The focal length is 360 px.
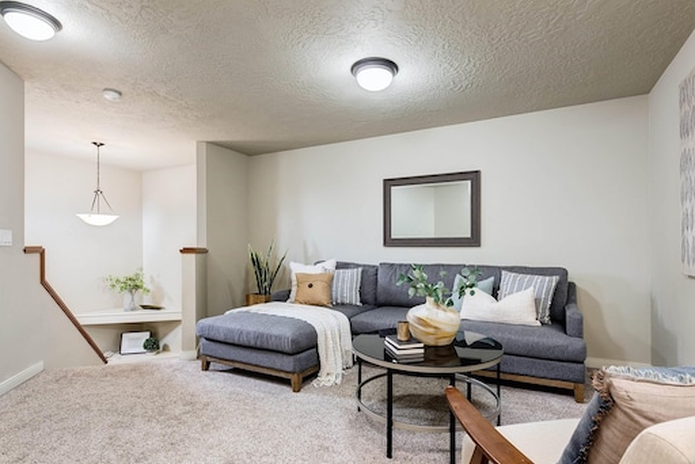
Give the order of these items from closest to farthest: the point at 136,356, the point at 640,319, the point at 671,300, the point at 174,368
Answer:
the point at 671,300 → the point at 640,319 → the point at 174,368 → the point at 136,356

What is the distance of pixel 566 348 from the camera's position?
2.36 m

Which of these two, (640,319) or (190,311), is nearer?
(640,319)

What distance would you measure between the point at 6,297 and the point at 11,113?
139cm

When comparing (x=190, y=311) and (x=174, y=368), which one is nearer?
(x=174, y=368)

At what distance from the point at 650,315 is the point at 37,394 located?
15.9 feet

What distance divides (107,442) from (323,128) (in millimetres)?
3170

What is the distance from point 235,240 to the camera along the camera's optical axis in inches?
193

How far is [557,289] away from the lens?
2958mm

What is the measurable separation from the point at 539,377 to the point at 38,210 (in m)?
6.31

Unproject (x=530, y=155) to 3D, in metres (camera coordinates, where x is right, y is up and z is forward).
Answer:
(1.77, 0.73, 3.40)

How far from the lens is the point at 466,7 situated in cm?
196

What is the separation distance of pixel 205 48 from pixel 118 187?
4.59 meters

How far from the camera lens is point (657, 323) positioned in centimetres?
268

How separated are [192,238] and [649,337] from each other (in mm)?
5863

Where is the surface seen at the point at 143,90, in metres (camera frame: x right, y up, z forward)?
(-1.64, 1.14, 3.12)

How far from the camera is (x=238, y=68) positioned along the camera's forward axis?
2.71m

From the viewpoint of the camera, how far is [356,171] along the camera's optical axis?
4.40m

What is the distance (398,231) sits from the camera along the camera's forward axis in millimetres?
4095

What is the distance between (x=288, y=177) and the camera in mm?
4874

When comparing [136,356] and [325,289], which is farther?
[136,356]

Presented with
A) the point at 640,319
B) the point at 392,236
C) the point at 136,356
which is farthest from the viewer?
the point at 136,356

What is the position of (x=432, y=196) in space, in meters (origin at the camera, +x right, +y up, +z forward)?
(0.94, 0.39, 3.91)
